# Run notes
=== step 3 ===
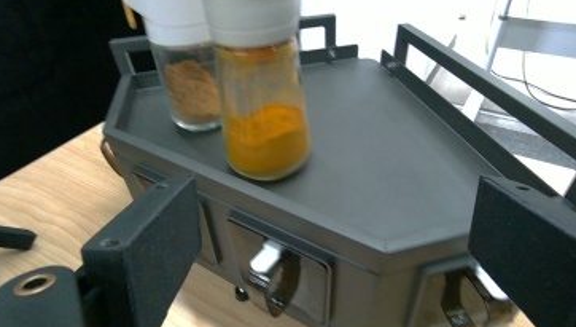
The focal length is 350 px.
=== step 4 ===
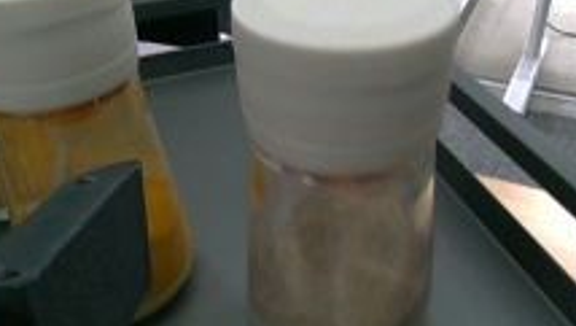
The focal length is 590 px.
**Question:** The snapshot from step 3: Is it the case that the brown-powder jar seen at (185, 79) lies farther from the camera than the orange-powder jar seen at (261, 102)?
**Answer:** yes

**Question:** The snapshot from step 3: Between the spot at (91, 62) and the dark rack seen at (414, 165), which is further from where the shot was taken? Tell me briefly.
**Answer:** The spot at (91, 62) is further away.

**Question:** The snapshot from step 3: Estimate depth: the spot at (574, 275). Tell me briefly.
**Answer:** 6.3 centimetres.

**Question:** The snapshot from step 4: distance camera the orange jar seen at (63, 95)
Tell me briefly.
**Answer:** About 17.7 centimetres from the camera.

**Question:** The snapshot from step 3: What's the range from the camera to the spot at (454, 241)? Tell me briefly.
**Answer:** 17.7 centimetres.

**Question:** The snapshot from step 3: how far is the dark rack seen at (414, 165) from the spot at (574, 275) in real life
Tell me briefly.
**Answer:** It's about 20.0 centimetres.

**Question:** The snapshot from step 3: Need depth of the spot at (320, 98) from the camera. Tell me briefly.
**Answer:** It's about 34.2 centimetres away.

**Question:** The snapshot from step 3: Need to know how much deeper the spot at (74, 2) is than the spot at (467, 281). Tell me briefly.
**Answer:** 95.7 centimetres behind.

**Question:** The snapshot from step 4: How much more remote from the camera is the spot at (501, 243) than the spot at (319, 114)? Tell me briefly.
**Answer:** Roughly 10.9 centimetres.

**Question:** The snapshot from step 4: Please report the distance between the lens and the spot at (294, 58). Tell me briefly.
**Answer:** Roughly 12.9 centimetres from the viewpoint.

